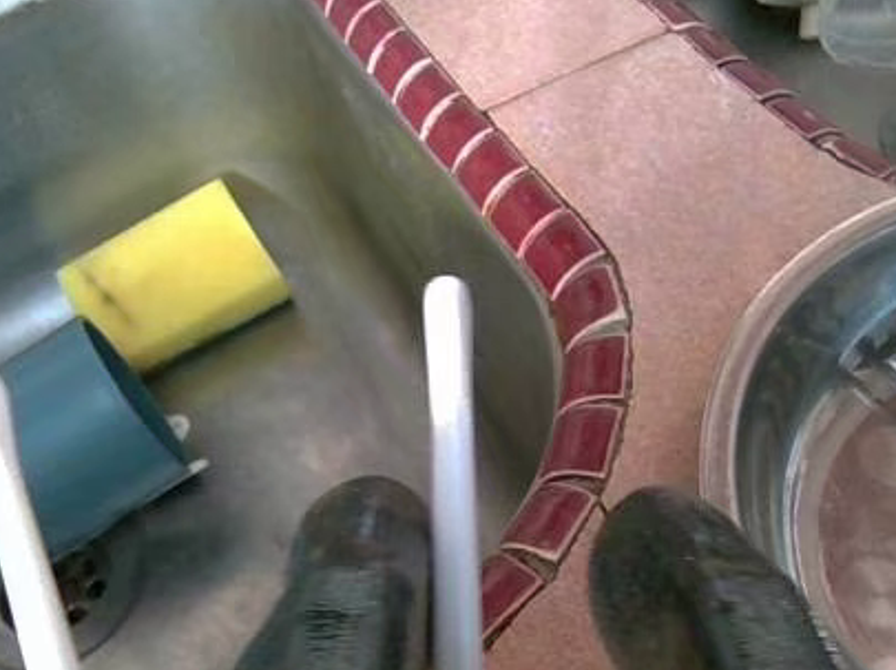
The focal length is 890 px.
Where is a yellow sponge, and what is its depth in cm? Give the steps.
Location: (189, 273)
Endpoints: (139, 223), (205, 341)
Apparent size = sqrt((205 - 139)**2 + (341 - 223)**2) = 135 px
True size ~ 6.4 cm
Distance = focal length * true size / apparent size = 890 * 6.4 / 135 = 42.2 cm
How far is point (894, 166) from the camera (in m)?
0.22
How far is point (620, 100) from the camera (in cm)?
24.3
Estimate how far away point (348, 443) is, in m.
0.39
